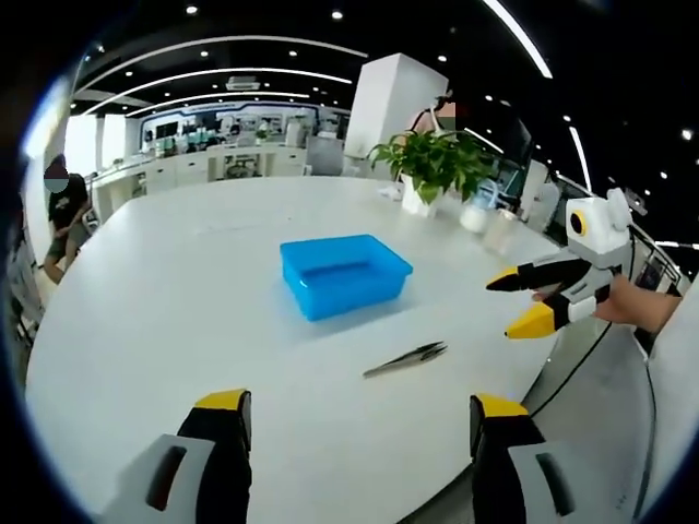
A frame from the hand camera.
**Question:** The spot at column 368, row 102 — depth? Roughly is fine.
**Answer:** 235 centimeters.

**Question:** The spot at column 441, row 142 — depth? Roughly is fine.
**Answer:** 61 centimeters.

**Question:** The spot at column 406, row 93 — depth? Roughly is fine.
**Answer:** 212 centimeters.

